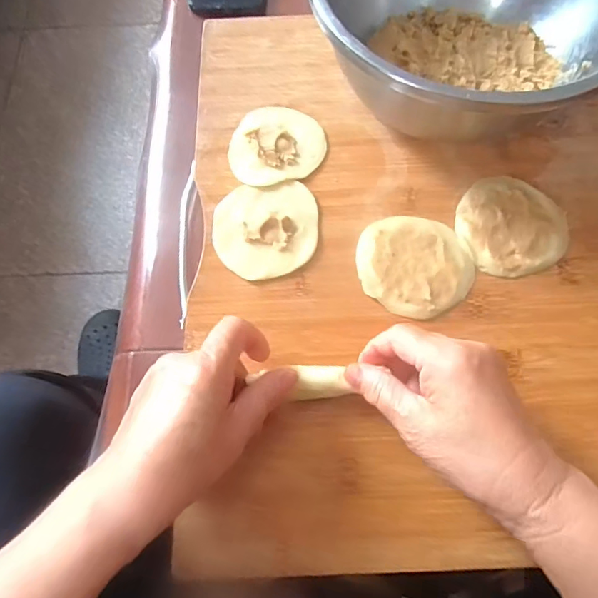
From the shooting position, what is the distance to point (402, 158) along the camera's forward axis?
0.375m

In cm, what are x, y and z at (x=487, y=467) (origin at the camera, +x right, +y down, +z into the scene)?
(9.1, 8.1, 23.9)

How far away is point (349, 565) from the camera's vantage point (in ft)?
0.974

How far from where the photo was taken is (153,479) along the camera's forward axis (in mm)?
240

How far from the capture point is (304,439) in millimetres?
315

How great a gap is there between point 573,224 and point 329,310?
0.196 metres

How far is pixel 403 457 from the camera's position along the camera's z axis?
31.1 centimetres

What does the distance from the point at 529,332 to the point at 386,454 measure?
0.426 feet

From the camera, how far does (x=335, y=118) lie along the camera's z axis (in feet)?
1.279

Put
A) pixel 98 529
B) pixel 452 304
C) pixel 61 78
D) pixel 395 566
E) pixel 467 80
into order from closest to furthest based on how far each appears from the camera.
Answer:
pixel 98 529, pixel 395 566, pixel 452 304, pixel 467 80, pixel 61 78

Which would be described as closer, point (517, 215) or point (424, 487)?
point (424, 487)

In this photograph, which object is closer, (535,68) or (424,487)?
(424,487)

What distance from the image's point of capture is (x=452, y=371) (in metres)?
0.251

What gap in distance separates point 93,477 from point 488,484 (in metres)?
0.196

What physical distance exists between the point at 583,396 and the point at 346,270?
0.176m

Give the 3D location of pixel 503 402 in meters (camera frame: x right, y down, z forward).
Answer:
(0.105, 0.052, 0.249)

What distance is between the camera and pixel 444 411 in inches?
9.90

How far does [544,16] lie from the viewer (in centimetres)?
38.2

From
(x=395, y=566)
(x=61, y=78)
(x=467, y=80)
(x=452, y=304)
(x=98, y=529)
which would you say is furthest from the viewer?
(x=61, y=78)

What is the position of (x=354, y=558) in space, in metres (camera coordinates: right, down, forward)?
(0.033, 0.153, 0.297)

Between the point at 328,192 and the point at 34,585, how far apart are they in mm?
291

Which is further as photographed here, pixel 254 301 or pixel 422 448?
pixel 254 301

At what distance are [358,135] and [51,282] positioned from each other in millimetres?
682
